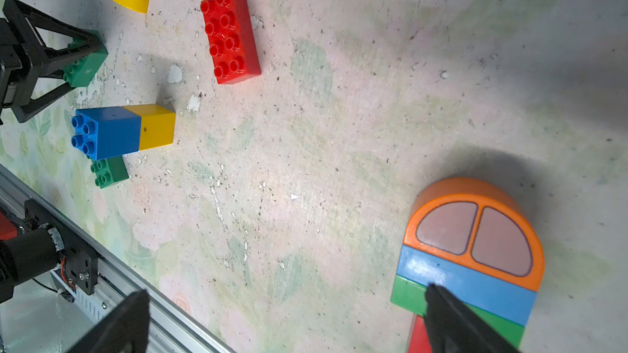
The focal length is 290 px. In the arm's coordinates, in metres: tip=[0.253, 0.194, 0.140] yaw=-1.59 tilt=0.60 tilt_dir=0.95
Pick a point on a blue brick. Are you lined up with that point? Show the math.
Blue brick: pixel (106, 128)
Spot straight below the gripper: (371, 188)
Error right in the image ~ -0.202 m
Error up in the image ~ 0.035 m
Image right, in the arm's axes = (cos(yaw), sin(yaw)) = (cos(-1.59), sin(-1.59)) = (-0.019, -1.000)
Image up, in the arm's axes = (-sin(yaw), cos(yaw)) = (1.000, -0.019)
Move = error right * image right + error up * image up = -0.202 * (-0.019, -1.000) + 0.035 * (1.000, -0.019) = (0.039, 0.201) m
Target = tip + move = (0.253, 0.194) + (0.039, 0.201) = (0.292, 0.395) m
Length of the move = sqrt(0.039**2 + 0.201**2) = 0.205 m
Lined up (within 0.02 m)? 0.205 >= 0.02, so no
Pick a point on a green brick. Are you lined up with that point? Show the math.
Green brick: pixel (409, 292)
Spot straight below the gripper: (371, 188)
Error right in the image ~ 0.031 m
Error up in the image ~ -0.046 m
Image right, in the arm's axes = (cos(yaw), sin(yaw)) = (cos(-1.59), sin(-1.59)) = (-0.019, -1.000)
Image up, in the arm's axes = (-sin(yaw), cos(yaw)) = (1.000, -0.019)
Move = error right * image right + error up * image up = 0.031 * (-0.019, -1.000) + (-0.046) * (1.000, -0.019) = (-0.047, -0.030) m
Target = tip + move = (0.253, 0.194) + (-0.047, -0.030) = (0.206, 0.164) m
Length of the move = sqrt((-0.047)**2 + (-0.030)**2) = 0.056 m
Lined up (within 0.02 m)? 0.056 >= 0.02, so no
